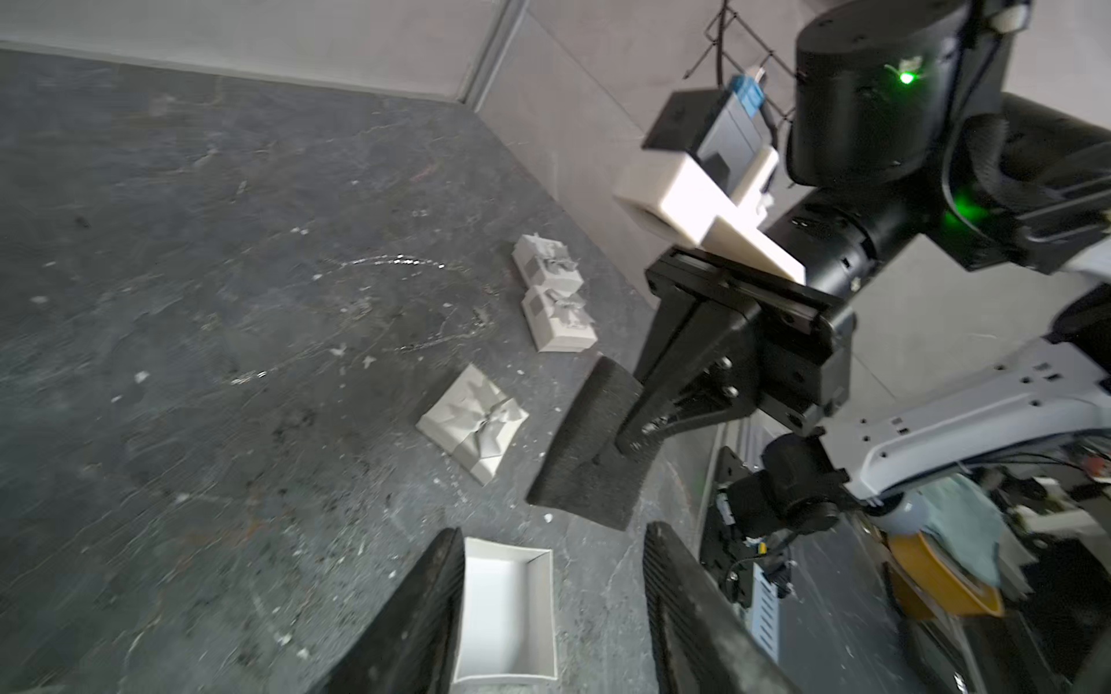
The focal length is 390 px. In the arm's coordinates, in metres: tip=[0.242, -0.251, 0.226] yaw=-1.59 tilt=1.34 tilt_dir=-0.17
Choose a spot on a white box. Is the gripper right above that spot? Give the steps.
White box: at (507, 634)
Where the gripper would land: (352, 681)
Error right in the picture ~ 0.096 m
Error up in the picture ~ 0.031 m
Picture right, in the arm's axes = (cos(yaw), sin(yaw)) = (cos(-1.59), sin(-1.59)) = (-0.019, -1.000)
Picture up, in the arm's axes = (-sin(yaw), cos(yaw)) = (1.000, -0.019)
Move = error right * picture right + error up * picture up = 0.096 * (-0.019, -1.000) + 0.031 * (1.000, -0.019) = (0.029, -0.097) m
New position = tip + move = (0.242, -0.251) + (0.029, -0.097) = (0.271, -0.348) m
Distance to move = sqrt(0.029**2 + (-0.097)**2) = 0.101 m
Lined up (within 0.02 m)? 0.101 >= 0.02, so no
